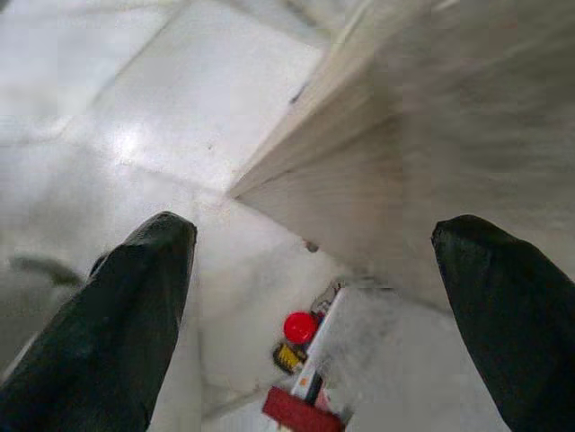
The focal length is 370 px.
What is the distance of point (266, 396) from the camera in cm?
56.5

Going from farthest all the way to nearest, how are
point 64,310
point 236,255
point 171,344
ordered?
point 236,255 > point 171,344 > point 64,310

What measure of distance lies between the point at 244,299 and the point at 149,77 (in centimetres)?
42.9

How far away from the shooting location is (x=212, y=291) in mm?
622

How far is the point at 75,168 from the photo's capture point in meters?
0.638

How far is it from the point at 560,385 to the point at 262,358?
618 mm

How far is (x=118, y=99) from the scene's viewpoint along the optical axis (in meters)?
0.647

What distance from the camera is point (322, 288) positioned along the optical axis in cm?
65.9

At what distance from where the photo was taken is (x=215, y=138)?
2.198 feet

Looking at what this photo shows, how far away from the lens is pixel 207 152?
66.6cm

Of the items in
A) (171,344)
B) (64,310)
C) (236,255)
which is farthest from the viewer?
(236,255)

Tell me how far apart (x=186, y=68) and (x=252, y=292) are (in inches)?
16.54

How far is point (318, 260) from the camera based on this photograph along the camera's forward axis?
658 mm

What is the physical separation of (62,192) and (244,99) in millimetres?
359

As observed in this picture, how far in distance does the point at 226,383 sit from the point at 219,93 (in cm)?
51.3

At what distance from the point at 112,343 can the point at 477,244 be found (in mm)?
74

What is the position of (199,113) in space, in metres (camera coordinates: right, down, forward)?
(-0.161, -0.177, 0.671)

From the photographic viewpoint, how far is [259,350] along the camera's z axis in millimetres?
631

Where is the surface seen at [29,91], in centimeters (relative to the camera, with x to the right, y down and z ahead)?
(-43.8, -20.3, 62.3)

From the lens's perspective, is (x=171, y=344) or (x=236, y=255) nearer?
(x=171, y=344)

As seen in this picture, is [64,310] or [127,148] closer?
[64,310]

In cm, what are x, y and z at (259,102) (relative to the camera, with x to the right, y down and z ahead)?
(-5.2, -20.2, 68.1)

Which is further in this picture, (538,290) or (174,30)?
(174,30)
